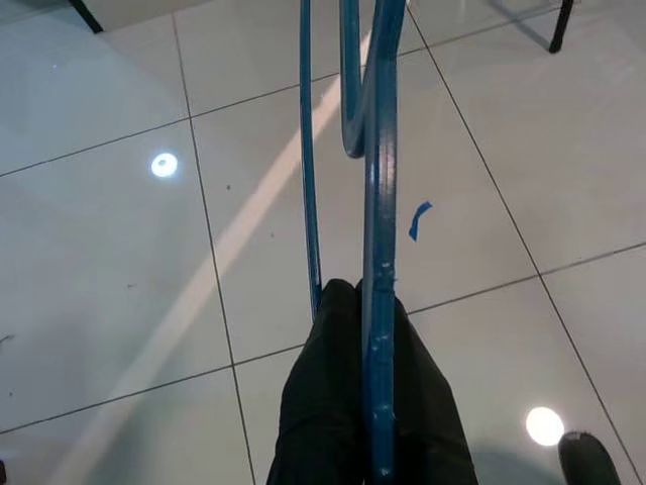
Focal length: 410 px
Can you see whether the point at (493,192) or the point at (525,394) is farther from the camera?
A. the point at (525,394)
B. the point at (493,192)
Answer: B
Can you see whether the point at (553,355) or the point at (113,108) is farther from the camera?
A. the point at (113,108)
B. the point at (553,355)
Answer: A
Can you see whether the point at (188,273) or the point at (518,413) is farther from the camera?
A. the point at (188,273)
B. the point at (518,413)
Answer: A
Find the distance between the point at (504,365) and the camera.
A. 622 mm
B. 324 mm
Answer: A
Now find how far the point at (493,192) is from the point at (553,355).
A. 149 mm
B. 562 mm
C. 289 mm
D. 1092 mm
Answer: C
